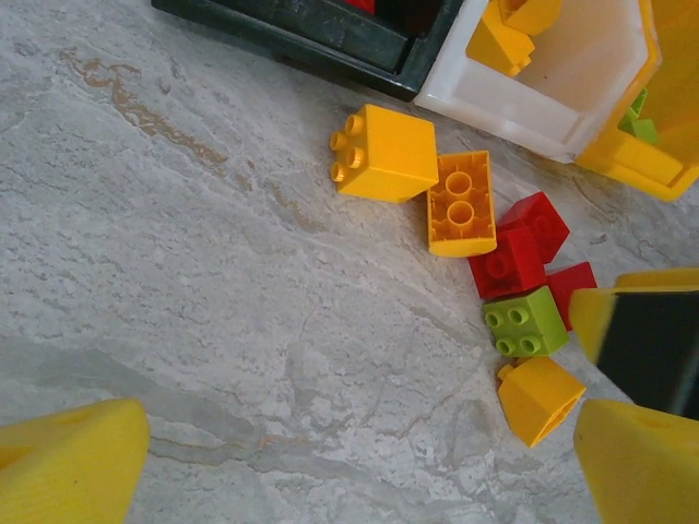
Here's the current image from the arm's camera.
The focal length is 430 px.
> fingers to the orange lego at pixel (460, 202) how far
0.146 m
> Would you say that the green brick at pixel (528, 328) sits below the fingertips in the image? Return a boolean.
False
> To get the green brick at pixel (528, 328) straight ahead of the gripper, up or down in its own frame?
Down
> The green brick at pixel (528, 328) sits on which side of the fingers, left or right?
Right
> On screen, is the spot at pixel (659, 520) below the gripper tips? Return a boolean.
True
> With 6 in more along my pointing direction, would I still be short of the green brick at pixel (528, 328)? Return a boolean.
False
